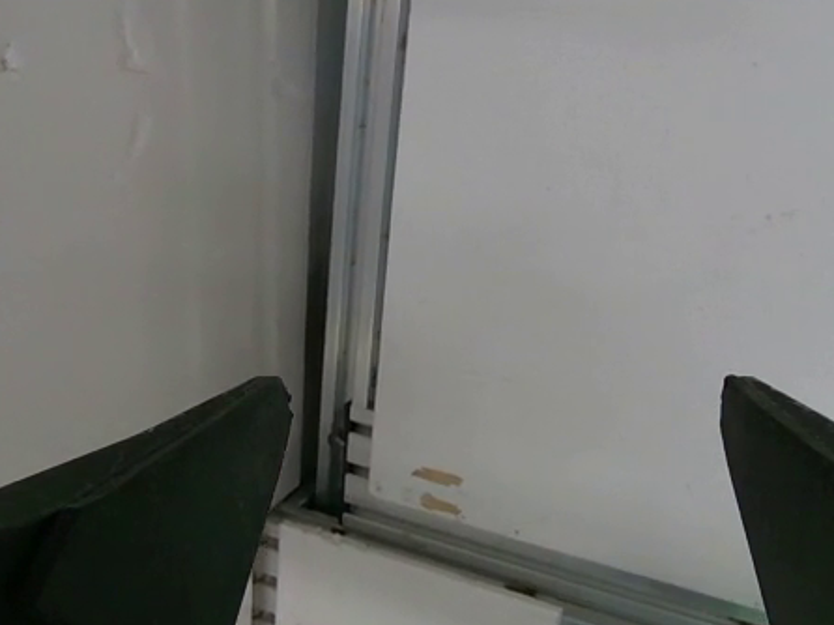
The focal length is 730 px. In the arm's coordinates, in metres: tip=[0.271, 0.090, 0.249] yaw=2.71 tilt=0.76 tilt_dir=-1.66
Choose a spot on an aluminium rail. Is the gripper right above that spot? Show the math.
Aluminium rail: pixel (365, 191)
Where the gripper would land: (655, 263)
Offset right in the picture ~ -0.174 m
Offset up in the picture ~ 0.036 m
Picture right, in the arm's axes = (cos(yaw), sin(yaw)) = (cos(2.71), sin(2.71)) = (-0.908, 0.418)
Picture up, in the arm's axes = (-sin(yaw), cos(yaw)) = (-0.418, -0.908)
Move = offset right * picture right + offset up * picture up = -0.174 * (-0.908, 0.418) + 0.036 * (-0.418, -0.908) = (0.143, -0.105) m
Target = tip + move = (0.271, 0.090) + (0.143, -0.105) = (0.414, -0.015) m
Length of the move = sqrt(0.143**2 + (-0.105)**2) = 0.177 m
Lined up (within 0.02 m)? 0.177 >= 0.02, so no
